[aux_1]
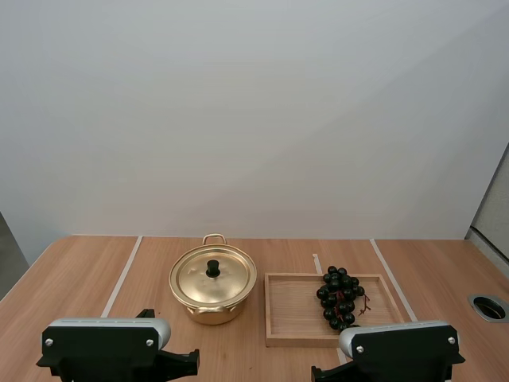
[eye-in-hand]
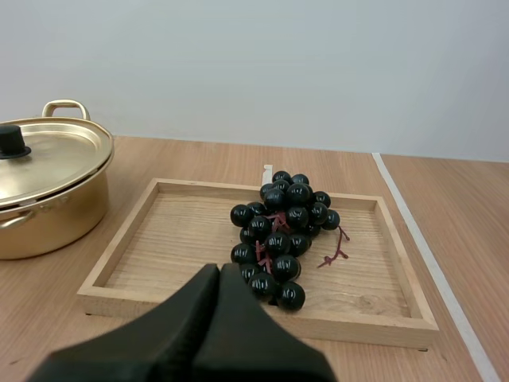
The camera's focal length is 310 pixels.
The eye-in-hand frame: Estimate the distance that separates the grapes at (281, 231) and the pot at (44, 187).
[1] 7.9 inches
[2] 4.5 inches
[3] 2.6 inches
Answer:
[1]
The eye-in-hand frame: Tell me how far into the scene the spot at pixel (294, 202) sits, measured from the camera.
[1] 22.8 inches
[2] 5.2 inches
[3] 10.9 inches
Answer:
[3]
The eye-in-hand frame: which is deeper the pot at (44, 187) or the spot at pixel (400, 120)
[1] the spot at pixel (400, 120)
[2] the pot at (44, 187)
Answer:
[1]
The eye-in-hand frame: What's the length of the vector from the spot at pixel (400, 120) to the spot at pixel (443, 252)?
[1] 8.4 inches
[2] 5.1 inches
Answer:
[1]
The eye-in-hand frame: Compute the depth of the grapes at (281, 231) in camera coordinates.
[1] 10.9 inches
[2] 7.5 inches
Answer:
[1]
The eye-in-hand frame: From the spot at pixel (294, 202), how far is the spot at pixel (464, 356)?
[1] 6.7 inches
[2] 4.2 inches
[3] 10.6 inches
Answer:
[1]
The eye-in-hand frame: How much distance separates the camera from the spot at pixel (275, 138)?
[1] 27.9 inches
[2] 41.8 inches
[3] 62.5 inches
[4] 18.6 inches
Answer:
[4]
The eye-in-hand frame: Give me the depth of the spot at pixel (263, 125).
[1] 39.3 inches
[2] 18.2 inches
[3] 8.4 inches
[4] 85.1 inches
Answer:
[2]
